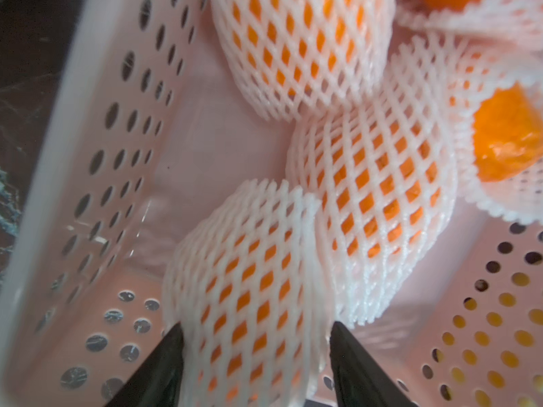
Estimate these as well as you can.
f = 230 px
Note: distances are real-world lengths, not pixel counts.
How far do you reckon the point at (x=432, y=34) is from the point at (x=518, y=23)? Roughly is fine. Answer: My estimate is 0.03 m.
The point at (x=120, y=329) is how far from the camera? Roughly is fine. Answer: 0.11 m.
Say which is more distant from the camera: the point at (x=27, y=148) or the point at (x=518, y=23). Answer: The point at (x=27, y=148).
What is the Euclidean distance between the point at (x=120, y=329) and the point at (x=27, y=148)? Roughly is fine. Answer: Roughly 0.11 m in a straight line.
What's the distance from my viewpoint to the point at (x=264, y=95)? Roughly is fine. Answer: Maybe 0.11 m.
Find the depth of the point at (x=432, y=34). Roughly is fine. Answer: About 0.11 m.
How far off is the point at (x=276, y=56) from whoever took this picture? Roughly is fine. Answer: 0.09 m.
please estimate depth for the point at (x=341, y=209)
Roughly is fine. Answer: About 0.10 m.
